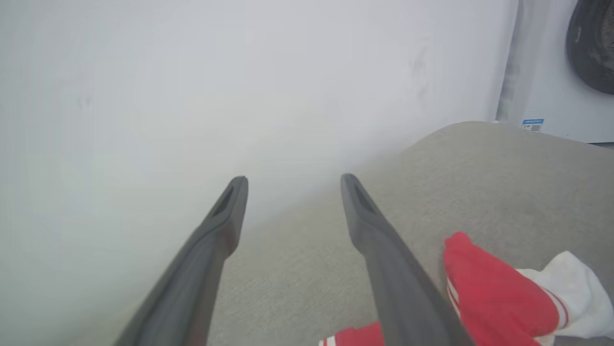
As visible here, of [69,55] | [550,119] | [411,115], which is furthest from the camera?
[550,119]

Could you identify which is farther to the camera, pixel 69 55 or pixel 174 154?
pixel 174 154

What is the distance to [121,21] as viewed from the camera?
0.324 meters

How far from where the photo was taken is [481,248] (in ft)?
0.881

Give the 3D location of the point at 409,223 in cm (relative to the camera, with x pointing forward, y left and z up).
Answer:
(32.4, -14.4, -8.0)

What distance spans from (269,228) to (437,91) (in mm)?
620

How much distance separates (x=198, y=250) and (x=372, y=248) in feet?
0.168

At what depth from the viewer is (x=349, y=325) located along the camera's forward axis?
0.741 ft

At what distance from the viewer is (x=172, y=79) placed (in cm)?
38.0

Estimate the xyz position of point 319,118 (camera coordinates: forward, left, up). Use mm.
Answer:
(531, -32, 107)

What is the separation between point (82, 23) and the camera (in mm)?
305

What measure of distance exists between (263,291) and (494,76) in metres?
0.983

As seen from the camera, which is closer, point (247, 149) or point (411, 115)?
point (247, 149)

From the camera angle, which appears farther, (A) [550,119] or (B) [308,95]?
(A) [550,119]

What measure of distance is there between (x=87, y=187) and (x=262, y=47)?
0.382 m

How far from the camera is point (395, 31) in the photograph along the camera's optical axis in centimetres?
54.1

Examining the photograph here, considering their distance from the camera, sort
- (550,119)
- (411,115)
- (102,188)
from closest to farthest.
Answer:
1. (102,188)
2. (411,115)
3. (550,119)

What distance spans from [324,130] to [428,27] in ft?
1.245

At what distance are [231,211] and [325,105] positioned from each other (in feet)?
1.551

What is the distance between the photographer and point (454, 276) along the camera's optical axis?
0.763 feet

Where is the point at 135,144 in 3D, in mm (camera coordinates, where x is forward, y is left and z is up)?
(387, 286, 36)

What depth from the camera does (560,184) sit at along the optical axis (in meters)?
0.335

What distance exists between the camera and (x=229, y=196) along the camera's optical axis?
0.091 m
